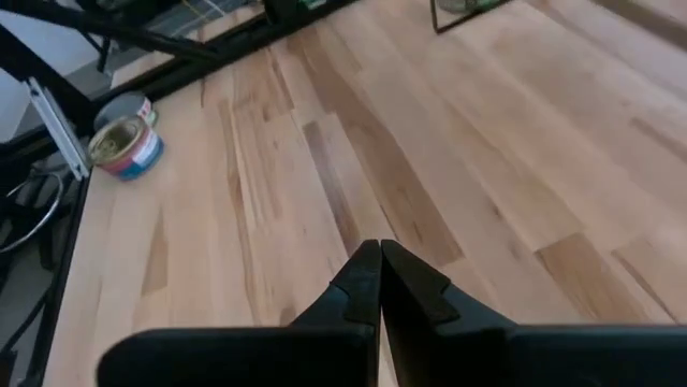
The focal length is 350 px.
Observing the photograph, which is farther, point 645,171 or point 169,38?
point 169,38

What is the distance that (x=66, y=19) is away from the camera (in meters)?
0.442

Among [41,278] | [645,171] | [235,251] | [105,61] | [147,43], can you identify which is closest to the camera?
[645,171]

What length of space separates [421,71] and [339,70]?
0.112 m

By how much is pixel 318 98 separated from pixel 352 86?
0.150ft

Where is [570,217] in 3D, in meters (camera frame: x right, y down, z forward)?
(0.168, 0.019, 0.264)

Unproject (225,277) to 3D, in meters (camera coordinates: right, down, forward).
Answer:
(-0.118, 0.080, 0.329)

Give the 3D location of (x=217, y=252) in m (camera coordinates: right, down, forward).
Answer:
(-0.134, 0.059, 0.350)

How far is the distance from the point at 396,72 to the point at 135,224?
0.362m

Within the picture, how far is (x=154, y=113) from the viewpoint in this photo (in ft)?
1.707

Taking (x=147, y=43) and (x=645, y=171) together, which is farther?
(x=147, y=43)

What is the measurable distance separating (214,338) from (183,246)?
0.373 meters

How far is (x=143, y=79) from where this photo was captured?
577 millimetres

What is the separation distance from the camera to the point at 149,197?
16.99 inches

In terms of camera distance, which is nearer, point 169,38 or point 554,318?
point 554,318

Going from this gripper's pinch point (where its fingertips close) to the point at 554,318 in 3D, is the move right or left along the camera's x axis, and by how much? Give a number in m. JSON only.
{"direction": "right", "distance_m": 0.126}

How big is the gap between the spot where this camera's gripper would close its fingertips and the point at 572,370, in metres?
0.075

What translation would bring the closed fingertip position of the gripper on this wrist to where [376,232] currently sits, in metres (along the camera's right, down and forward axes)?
(0.012, 0.016, 0.199)

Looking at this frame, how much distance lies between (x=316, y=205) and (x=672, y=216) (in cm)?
28.0

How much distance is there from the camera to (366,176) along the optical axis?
34.6 cm

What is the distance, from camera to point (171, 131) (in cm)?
50.2

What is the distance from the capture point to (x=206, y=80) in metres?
0.553

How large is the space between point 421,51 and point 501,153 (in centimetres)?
18.9

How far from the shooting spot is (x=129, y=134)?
0.459 m

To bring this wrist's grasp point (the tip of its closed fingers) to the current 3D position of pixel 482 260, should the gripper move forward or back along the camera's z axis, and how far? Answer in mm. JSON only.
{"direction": "forward", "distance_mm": 157}

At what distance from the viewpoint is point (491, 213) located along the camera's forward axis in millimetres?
285

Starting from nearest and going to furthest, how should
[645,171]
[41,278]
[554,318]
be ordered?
[554,318], [645,171], [41,278]
